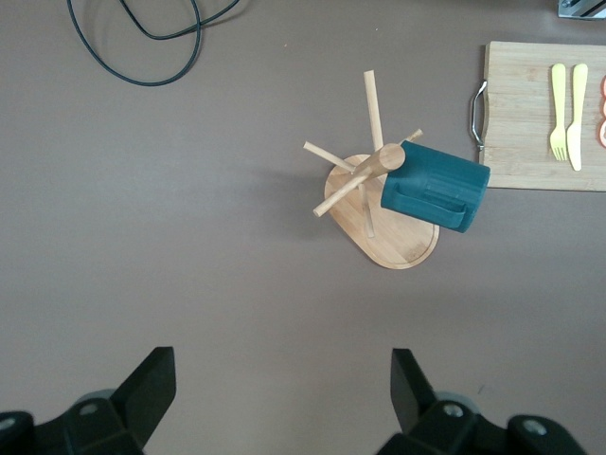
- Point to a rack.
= <403, 243>
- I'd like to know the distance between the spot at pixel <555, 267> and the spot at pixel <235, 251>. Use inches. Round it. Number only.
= 22
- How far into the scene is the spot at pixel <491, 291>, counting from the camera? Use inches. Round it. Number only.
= 25
